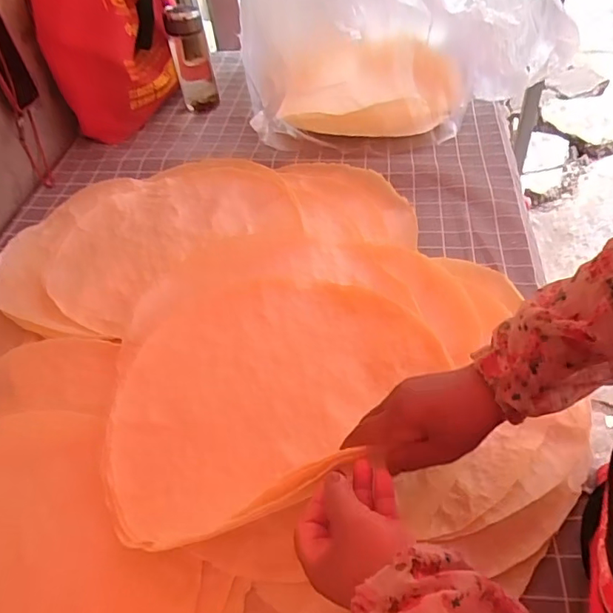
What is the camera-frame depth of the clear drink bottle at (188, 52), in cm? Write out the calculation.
Edge pixels: (179, 4), (204, 110)
Actual size across the view: about 21.3 cm
Apparent size = sqrt((204 - 179)^2 + (110 - 4)^2) = 109 px
Focal length: about 520 px
Distance from the camera = focal length * actual size / apparent size = 520 * 21.3 / 109 = 101.6 cm
